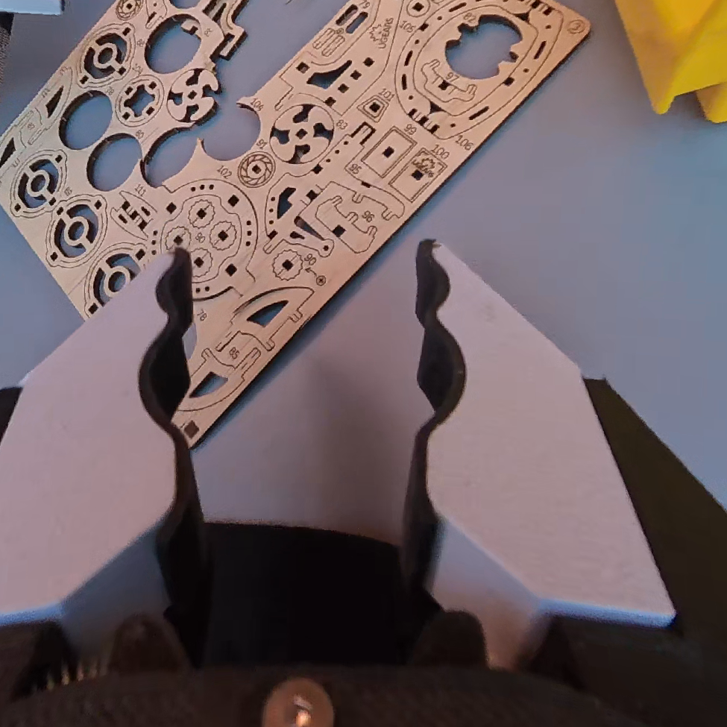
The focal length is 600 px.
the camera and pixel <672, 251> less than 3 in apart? no
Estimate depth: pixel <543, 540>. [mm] 74 mm
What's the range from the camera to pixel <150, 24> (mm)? 220 mm
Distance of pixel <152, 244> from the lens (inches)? 7.7 in
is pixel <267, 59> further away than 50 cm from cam no
